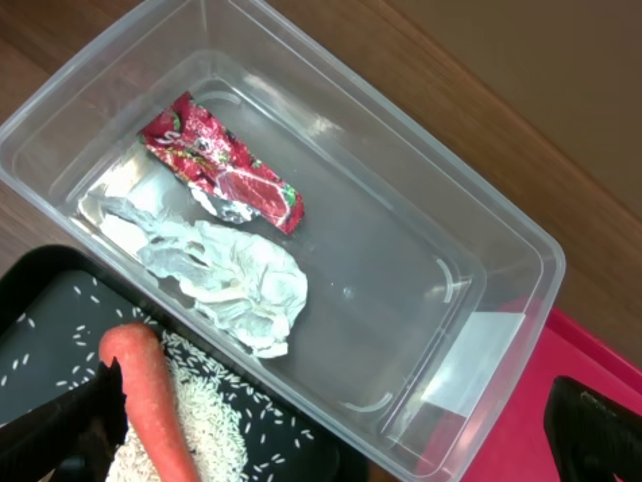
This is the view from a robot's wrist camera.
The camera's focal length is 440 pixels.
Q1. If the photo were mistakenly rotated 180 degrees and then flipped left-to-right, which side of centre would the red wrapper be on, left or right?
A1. Left.

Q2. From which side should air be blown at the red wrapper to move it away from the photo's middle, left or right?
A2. Right.

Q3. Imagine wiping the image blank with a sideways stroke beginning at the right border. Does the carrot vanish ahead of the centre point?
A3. No.

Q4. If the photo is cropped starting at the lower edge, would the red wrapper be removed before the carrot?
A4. No.

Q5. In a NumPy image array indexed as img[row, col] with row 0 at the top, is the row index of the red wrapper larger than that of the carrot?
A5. No.

